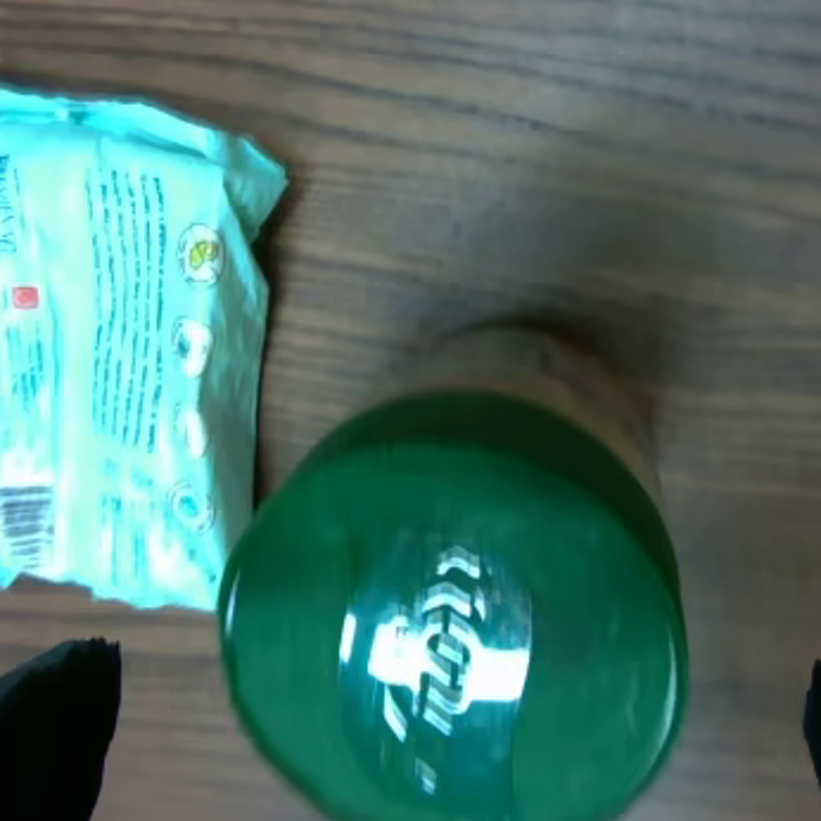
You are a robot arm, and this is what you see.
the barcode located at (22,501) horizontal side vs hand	left
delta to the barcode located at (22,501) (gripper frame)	left by 10.6 cm, down by 2.6 cm, forward by 8.3 cm
